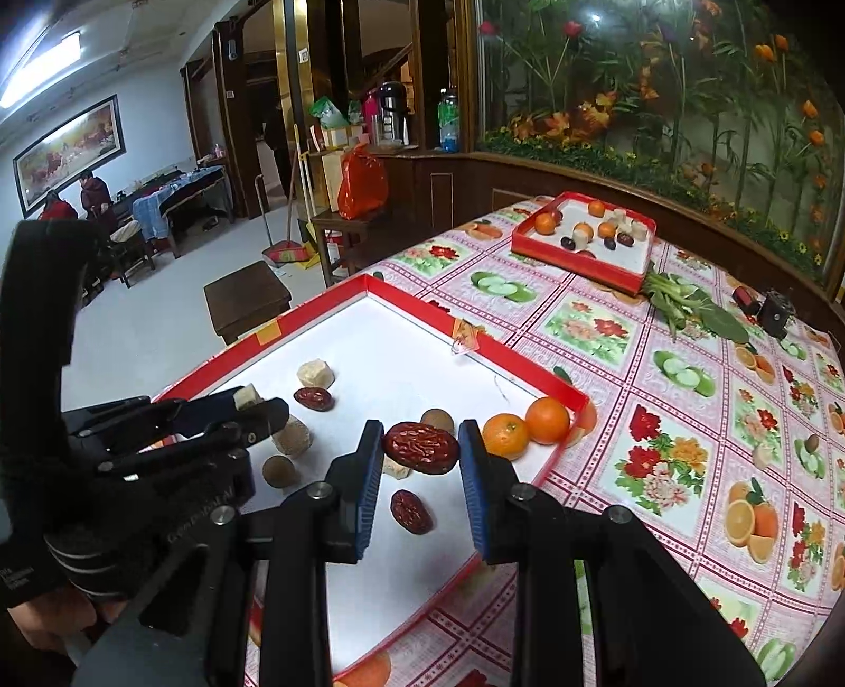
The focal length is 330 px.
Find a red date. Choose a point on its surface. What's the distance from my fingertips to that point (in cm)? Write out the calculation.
Where the fingertips would meet: at (421, 438), depth ≈ 12.9 cm
Red date: at (421, 447), depth ≈ 11.4 cm
Ahead = object depth − fingertip depth = 11.4 − 12.9 = -1.5 cm
Right of the fingertips ≈ 0.0 cm
Down from the fingertips ≈ -0.1 cm
Distance = √(ahead² + right² + down²) = √((-1.5)² + 0.0² + (-0.1)²) = 1.5 cm
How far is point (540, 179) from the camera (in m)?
1.067
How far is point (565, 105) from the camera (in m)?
0.860
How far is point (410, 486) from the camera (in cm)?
18.8
